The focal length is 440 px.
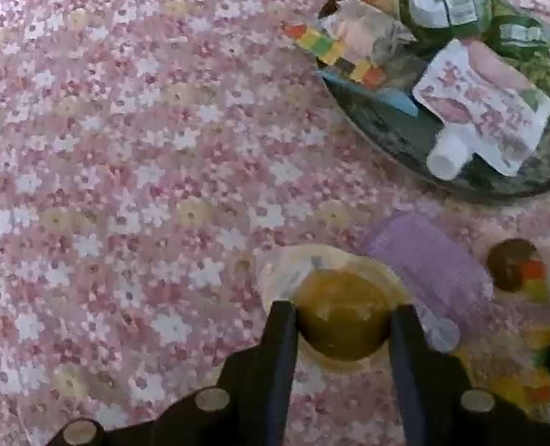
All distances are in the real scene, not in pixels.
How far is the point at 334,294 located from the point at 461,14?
174 mm

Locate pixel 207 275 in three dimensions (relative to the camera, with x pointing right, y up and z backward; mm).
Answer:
(-27, -21, -173)

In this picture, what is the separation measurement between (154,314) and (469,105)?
0.17 m

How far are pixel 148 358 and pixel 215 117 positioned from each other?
11.6 centimetres

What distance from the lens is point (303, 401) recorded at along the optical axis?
15.6cm

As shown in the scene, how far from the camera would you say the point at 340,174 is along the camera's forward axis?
20.2cm

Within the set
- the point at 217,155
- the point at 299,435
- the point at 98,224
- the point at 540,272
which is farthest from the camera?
the point at 217,155

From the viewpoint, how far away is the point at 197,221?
0.599ft

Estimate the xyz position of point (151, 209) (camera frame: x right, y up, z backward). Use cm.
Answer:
(-5.3, 0.6, -18.4)

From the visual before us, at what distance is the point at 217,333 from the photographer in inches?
6.44

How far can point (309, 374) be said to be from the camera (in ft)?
0.53

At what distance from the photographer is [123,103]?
0.680ft

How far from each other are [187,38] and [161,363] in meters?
0.17

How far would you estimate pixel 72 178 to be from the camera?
7.33 inches

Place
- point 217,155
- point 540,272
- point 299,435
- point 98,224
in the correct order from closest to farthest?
point 540,272, point 299,435, point 98,224, point 217,155

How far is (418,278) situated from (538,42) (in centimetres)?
18.3

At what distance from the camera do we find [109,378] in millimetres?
151

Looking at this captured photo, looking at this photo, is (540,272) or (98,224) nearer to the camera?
(540,272)

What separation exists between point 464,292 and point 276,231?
0.08 meters

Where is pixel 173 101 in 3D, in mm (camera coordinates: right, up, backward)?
(-52, 60, -210)

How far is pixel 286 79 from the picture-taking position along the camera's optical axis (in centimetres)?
22.5

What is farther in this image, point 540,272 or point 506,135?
point 506,135

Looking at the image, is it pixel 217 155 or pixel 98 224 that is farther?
pixel 217 155
